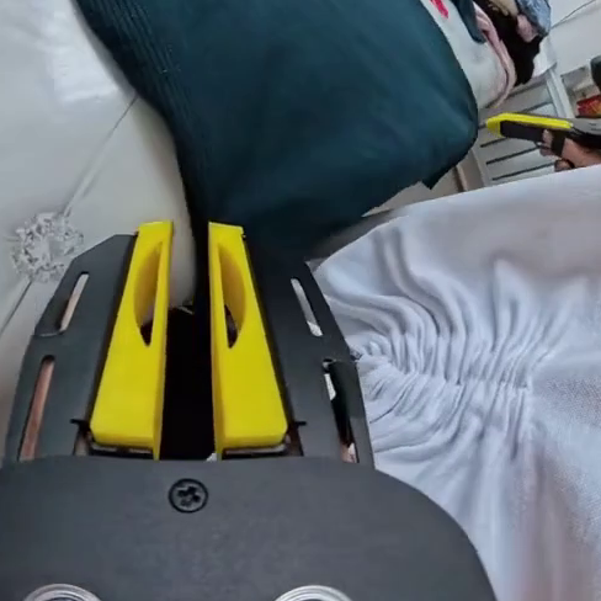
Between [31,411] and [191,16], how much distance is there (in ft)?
0.892

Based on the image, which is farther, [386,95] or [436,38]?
[436,38]

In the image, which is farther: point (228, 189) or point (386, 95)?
point (386, 95)

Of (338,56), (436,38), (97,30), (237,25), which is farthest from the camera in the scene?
(436,38)

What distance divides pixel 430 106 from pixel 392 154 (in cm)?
13.4

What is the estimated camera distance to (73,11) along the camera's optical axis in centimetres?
13.9

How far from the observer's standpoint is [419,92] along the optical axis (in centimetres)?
37.6

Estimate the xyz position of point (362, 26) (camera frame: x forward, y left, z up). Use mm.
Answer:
(323, -94, 303)

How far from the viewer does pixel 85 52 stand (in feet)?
0.482

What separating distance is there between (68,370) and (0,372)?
0.425 ft

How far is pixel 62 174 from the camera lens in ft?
0.470

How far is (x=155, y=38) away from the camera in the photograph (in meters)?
0.161

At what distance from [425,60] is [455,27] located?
303mm

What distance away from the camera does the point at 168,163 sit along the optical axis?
183 millimetres

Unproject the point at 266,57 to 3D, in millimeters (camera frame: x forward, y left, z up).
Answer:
(234, 17, 193)

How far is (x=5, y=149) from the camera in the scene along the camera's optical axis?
12.2 centimetres

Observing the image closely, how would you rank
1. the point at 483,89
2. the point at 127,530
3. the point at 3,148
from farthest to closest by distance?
the point at 483,89
the point at 3,148
the point at 127,530

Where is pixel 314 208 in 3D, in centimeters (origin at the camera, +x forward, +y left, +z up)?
(28.2, -1.3, 7.4)

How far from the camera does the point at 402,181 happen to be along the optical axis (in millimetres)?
356

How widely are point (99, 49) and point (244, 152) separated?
0.123m

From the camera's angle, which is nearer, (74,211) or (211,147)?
(74,211)

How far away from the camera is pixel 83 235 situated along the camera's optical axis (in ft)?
0.503
